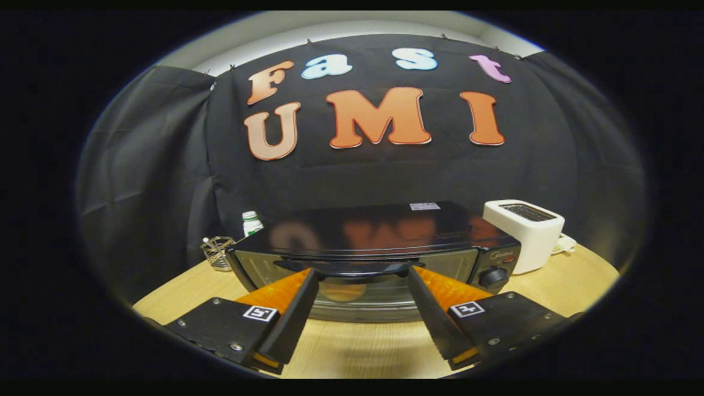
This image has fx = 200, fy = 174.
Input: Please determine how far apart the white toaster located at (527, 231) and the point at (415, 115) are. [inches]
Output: Roughly 22.8 in.
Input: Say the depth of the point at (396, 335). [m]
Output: Roughly 0.230 m.
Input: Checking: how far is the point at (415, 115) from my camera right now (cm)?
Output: Roughly 64.5 cm.
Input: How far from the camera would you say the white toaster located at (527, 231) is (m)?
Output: Roughly 0.278 m.
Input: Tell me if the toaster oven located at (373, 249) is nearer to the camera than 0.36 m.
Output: Yes.
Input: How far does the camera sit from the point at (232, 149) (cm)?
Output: Roughly 84.5 cm.
